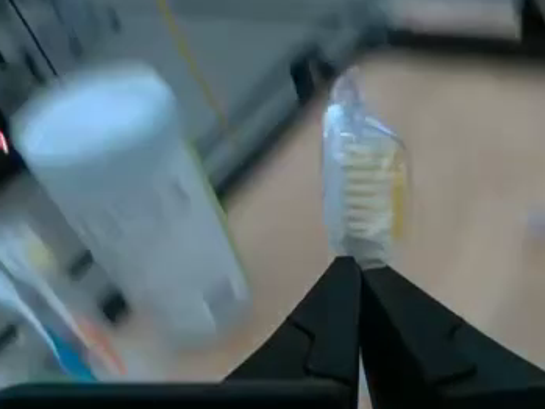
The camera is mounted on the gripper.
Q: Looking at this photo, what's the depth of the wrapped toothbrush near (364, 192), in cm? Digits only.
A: 11.5
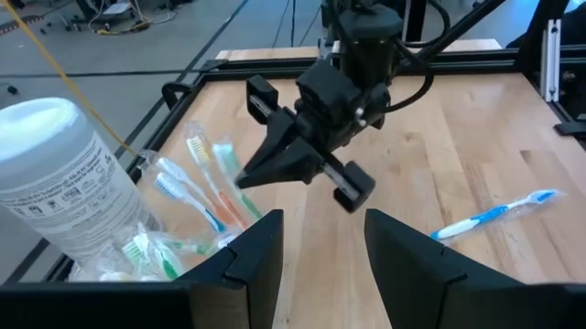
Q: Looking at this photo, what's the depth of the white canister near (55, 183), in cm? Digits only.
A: 26.9
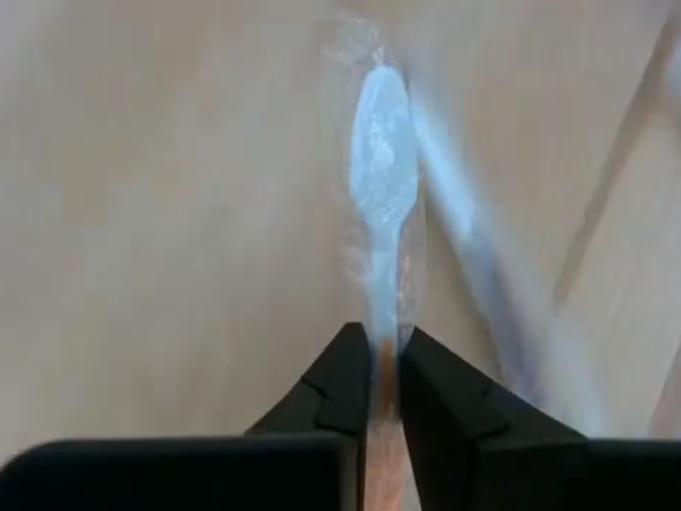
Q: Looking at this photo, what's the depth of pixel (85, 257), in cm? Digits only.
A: 13.8
